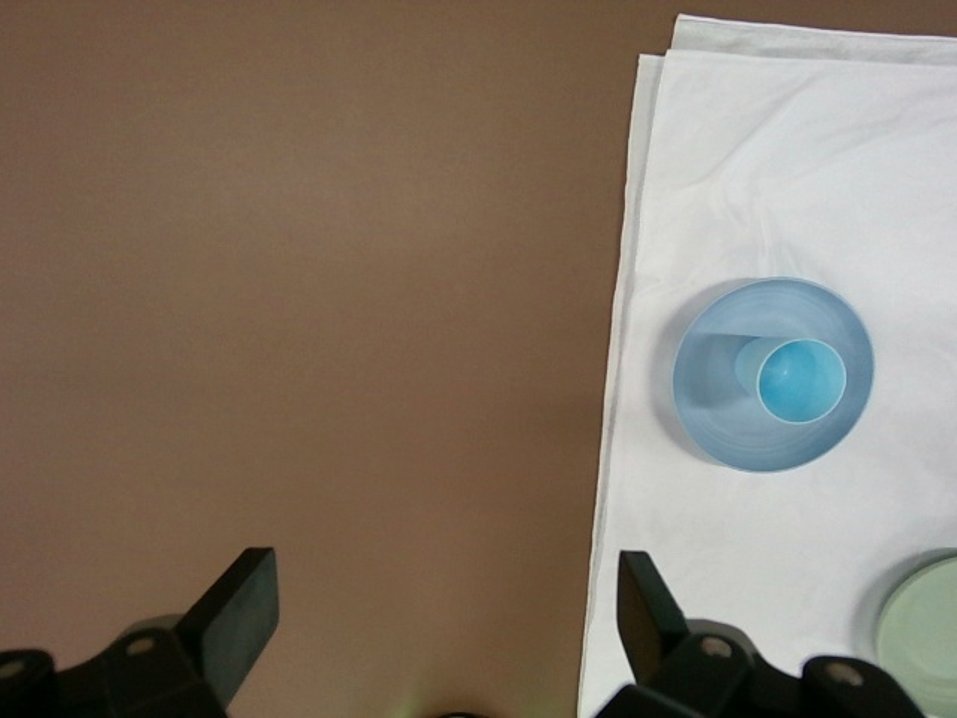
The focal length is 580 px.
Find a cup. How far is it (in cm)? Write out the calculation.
Position in the image: (796, 377)
Opposite edges: (790, 338), (790, 422)
Apparent span = 422 - 338 = 84 px
Real span ~ 7.9 cm
Distance from the camera = focal length * real span / apparent span = 580 * 7.9 / 84 = 54.5 cm
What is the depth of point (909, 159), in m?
0.55
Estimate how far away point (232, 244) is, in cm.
59.6
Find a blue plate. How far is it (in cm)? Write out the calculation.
Position in the image: (725, 422)
Opposite edges: (673, 374), (872, 374)
Apparent span = 872 - 673 = 199 px
Real span ~ 19.7 cm
Distance from the camera = focal length * real span / apparent span = 580 * 19.7 / 199 = 57.4 cm
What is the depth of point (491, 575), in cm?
65.0
